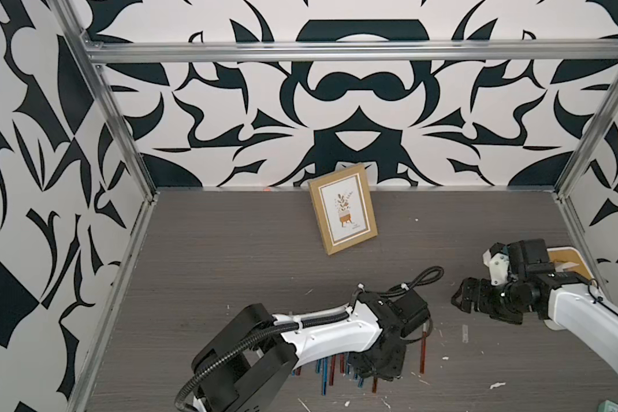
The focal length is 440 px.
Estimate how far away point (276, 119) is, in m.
1.100
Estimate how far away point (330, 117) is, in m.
1.090
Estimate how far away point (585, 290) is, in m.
0.625
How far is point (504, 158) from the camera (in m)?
1.198
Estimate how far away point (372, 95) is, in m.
1.052
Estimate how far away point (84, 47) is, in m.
0.916
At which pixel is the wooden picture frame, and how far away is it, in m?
(341, 200), 1.058 m
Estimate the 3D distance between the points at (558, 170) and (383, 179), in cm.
49.5
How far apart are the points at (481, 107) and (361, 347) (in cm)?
72.0
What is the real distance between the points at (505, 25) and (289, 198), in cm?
67.9
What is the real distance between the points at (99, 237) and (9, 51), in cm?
42.4
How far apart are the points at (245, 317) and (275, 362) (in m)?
0.071
